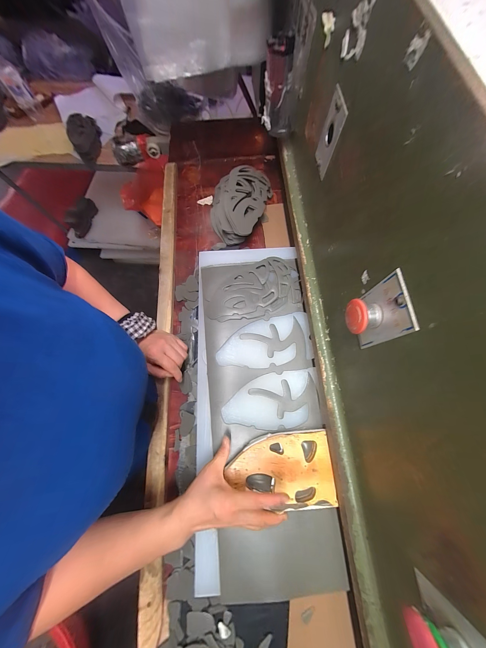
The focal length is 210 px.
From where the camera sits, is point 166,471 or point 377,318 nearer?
point 377,318

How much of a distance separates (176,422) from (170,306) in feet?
0.81

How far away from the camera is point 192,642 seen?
0.32 meters

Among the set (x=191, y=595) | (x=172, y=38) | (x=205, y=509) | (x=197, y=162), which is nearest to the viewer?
(x=205, y=509)

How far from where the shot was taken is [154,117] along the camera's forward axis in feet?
2.67

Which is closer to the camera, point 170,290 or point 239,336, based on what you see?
point 239,336

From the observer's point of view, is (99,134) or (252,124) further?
(99,134)

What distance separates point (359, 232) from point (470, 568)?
1.037 ft

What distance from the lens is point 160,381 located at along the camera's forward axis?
419 mm

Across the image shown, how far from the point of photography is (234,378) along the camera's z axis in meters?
0.40

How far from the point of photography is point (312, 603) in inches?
13.19

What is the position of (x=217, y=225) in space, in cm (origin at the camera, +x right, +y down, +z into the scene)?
(-6.3, -24.6, 52.9)

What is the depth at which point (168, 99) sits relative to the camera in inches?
31.84

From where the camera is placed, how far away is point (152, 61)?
41.2cm

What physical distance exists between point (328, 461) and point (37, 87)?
1.73 metres

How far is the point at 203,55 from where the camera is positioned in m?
0.41

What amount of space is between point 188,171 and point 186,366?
22.35 inches

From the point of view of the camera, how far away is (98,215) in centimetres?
123.5

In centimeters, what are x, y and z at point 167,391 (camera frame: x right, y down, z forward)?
(-15.2, 13.6, 42.2)

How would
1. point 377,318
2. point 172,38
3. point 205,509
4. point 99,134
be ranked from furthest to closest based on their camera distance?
point 99,134, point 172,38, point 205,509, point 377,318

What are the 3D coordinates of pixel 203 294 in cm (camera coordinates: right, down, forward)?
(-8.4, -6.3, 44.8)

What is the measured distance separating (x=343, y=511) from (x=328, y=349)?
9.09 inches

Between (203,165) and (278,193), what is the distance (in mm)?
250
